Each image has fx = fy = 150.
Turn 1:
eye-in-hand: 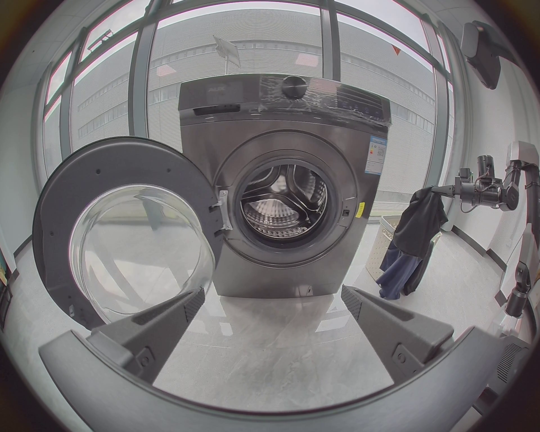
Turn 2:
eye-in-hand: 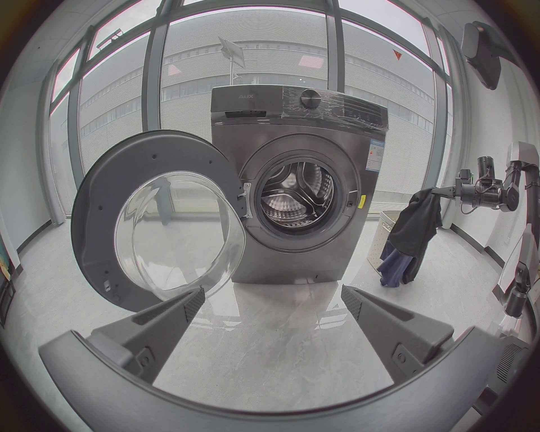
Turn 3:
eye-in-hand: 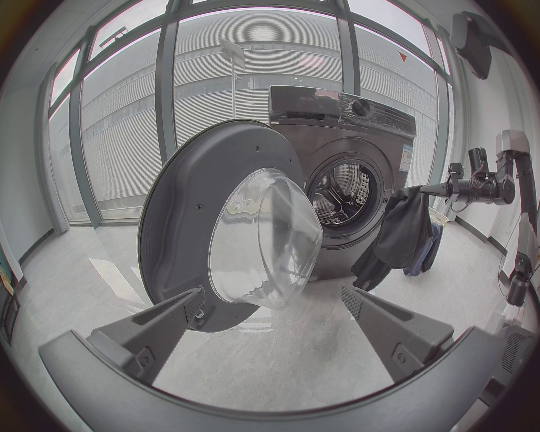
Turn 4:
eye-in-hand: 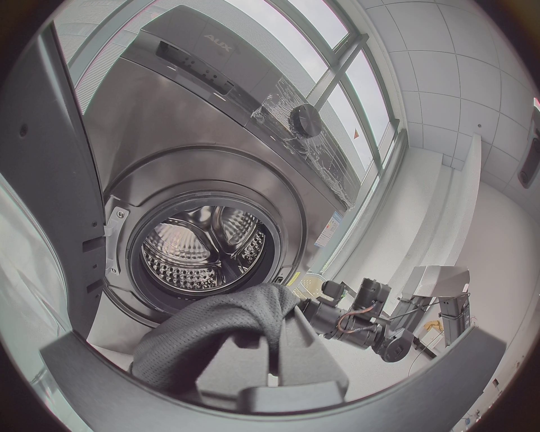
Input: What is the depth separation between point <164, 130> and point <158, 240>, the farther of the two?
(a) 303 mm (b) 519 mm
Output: a
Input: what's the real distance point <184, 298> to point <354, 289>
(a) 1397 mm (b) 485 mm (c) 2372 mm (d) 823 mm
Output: c
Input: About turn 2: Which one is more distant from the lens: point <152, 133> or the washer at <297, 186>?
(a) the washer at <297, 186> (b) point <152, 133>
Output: a
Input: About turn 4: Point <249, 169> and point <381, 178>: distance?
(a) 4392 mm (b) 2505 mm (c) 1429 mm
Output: b
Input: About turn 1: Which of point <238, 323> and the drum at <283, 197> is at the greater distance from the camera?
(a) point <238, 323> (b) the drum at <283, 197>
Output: b
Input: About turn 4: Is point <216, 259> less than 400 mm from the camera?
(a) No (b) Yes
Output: a
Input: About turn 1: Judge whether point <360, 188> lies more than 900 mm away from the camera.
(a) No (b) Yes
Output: a
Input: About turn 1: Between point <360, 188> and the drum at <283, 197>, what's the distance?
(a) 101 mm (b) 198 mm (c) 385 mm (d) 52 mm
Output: c
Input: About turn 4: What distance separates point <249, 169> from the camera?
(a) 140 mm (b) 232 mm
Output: b
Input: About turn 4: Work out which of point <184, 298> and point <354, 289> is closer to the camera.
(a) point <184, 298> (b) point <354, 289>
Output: a
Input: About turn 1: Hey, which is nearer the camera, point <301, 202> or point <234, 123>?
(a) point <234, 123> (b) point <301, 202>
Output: a
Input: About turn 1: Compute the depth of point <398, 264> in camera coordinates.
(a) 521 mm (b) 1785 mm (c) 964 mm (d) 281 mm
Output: a
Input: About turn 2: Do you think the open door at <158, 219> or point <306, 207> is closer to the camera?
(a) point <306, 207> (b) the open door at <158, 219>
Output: b
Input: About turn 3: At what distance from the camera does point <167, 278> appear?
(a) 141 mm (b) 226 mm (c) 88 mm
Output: a
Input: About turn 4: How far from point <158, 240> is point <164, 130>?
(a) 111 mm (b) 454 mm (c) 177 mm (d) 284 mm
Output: b
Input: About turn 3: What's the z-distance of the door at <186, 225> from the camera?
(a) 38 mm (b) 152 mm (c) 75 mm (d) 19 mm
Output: b
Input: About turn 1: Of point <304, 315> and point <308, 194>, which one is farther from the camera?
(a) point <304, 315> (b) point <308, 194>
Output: b
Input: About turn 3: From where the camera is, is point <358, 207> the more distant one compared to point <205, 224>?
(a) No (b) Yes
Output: b
